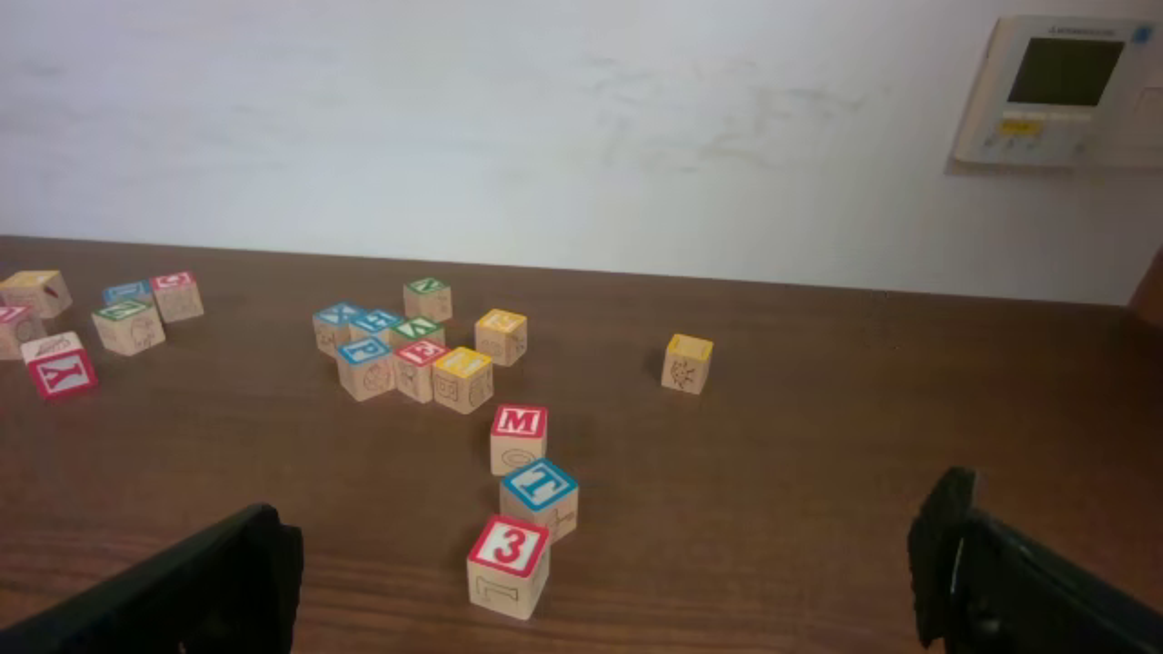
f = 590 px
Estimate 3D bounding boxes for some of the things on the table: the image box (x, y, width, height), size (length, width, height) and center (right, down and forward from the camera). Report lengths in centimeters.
1. wooden alphabet block: [467, 516, 84, 103]; [3.4, 2.9, 3.1]; [-3.2, 11.6, 27.6] cm

